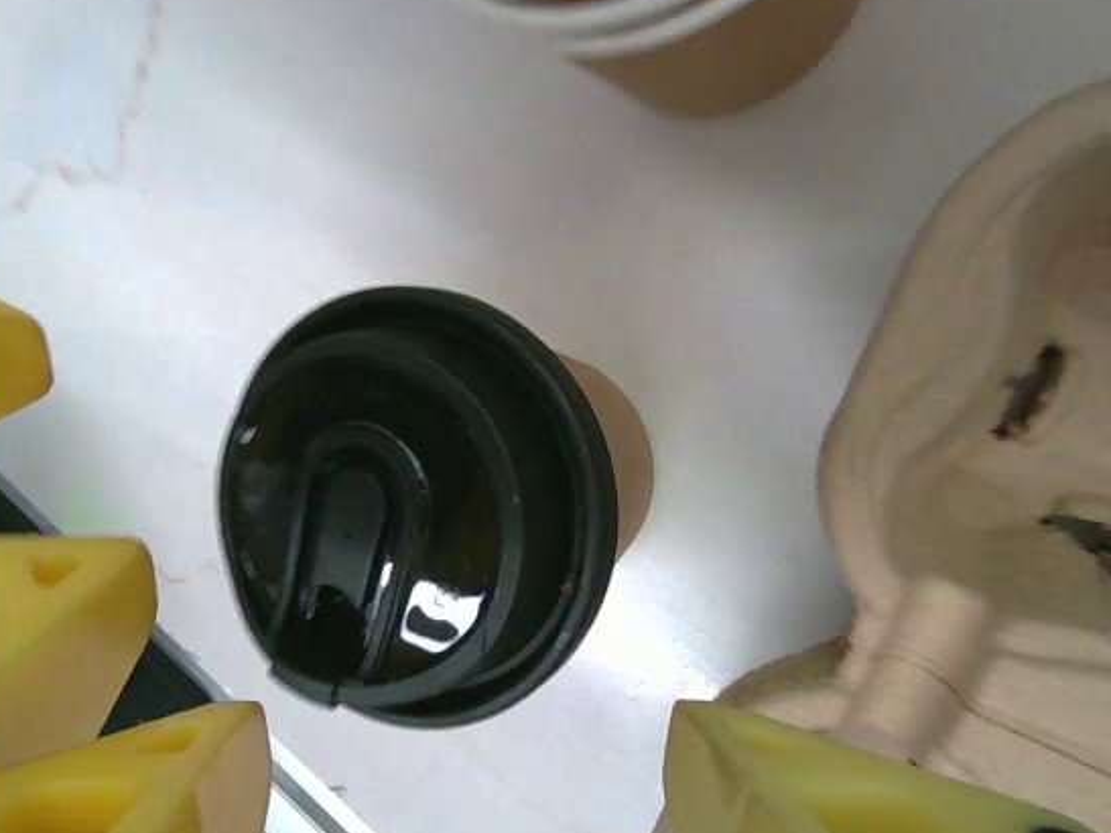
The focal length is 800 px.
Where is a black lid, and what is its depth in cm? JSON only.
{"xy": [417, 492], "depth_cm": 14.2}
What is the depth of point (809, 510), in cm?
20.8
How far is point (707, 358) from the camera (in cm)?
21.7
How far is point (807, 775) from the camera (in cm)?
7.2
